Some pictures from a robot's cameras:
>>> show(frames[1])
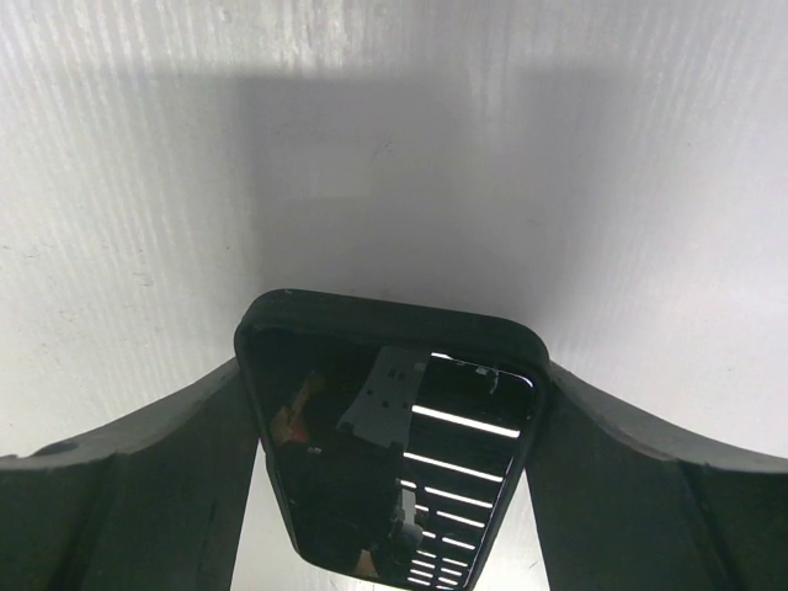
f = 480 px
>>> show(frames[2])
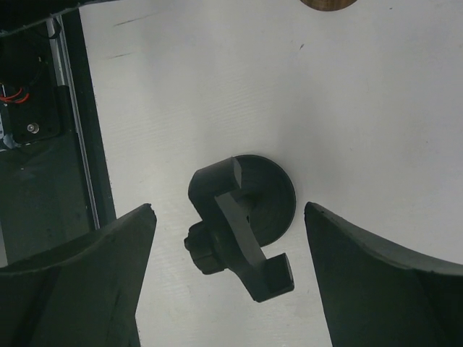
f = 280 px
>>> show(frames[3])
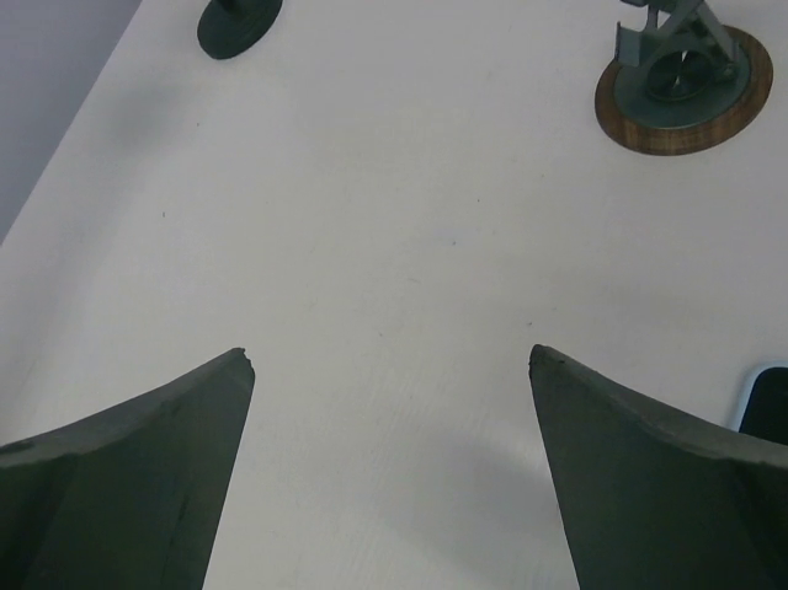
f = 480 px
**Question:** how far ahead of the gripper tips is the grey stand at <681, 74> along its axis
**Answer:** Roughly 20.4 centimeters.

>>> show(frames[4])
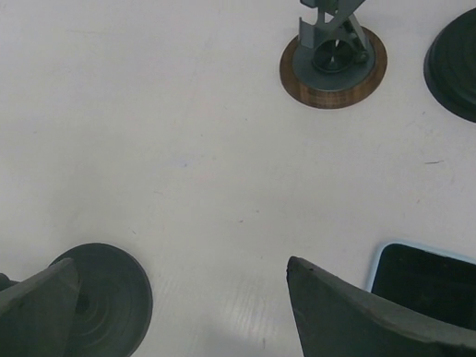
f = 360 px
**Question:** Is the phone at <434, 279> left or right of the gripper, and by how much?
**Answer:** 17.8 centimeters right.

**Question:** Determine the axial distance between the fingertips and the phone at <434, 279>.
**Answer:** Roughly 5.0 centimeters.

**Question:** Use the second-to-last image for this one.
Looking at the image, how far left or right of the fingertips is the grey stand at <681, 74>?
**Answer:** 17.2 centimeters right.

